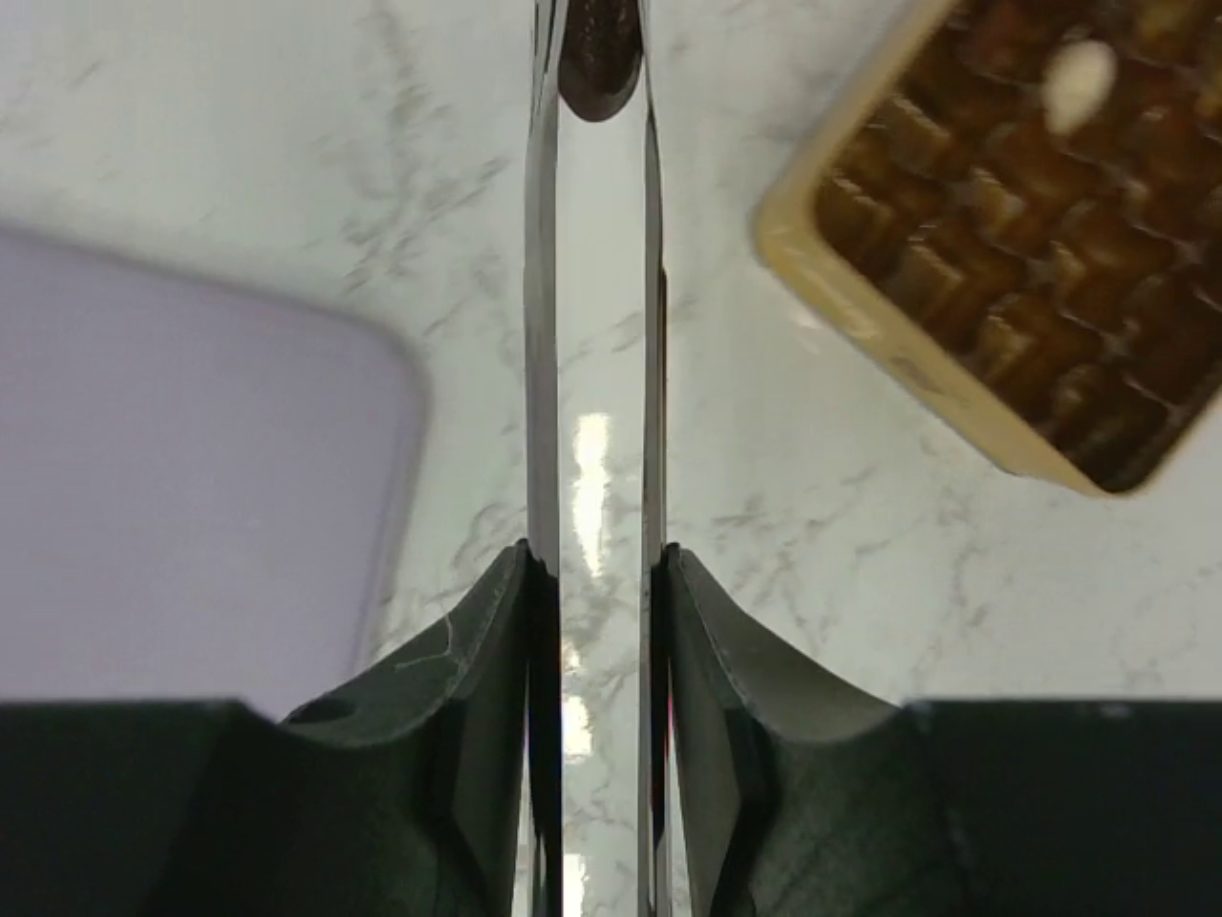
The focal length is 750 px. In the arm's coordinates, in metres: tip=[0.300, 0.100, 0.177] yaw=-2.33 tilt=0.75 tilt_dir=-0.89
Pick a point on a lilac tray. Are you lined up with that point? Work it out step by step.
Lilac tray: pixel (210, 440)
Spot straight below the gripper: (554, 462)
Offset right in the image ≈ -0.135 m
Offset up in the image ≈ 0.011 m
Image right, in the arm's axes = (cos(yaw), sin(yaw)) = (cos(-2.33), sin(-2.33)) = (-0.688, -0.725)
Image up, in the arm's axes = (-sin(yaw), cos(yaw)) = (0.725, -0.688)
Move = offset right × image right + offset up × image up = -0.135 × (-0.688, -0.725) + 0.011 × (0.725, -0.688) = (0.101, 0.090) m
New position = tip + move = (0.300, 0.100) + (0.101, 0.090) = (0.401, 0.190) m
Length of the move = √(0.101² + 0.090²) = 0.135 m
Lined up (within 0.02 m)? 0.135 ≥ 0.02, so no
